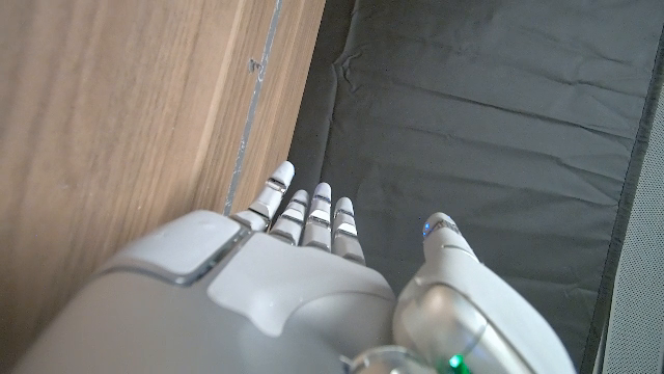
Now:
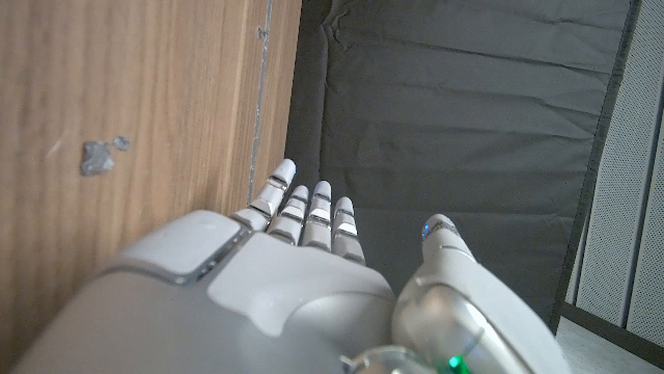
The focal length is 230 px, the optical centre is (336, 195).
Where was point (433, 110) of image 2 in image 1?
[441, 158]
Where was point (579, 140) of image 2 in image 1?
[601, 206]
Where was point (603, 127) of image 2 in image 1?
[628, 194]
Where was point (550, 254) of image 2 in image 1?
[570, 331]
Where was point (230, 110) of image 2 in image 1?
[197, 143]
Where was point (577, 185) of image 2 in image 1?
[600, 255]
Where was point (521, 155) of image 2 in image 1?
[536, 215]
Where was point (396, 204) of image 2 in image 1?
[396, 253]
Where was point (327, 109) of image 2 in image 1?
[330, 145]
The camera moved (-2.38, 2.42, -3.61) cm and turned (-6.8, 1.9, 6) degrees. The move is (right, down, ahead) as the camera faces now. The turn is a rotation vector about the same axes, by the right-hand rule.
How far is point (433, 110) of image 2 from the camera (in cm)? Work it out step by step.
Match in image 1: (441, 158)
Lens distortion: small, but non-square pixels can throw off triangulation
Estimated depth ≈ 57.0 cm
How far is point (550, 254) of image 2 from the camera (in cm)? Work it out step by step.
Match in image 1: (570, 331)
Lens distortion: small, but non-square pixels can throw off triangulation
Estimated depth ≈ 64.2 cm
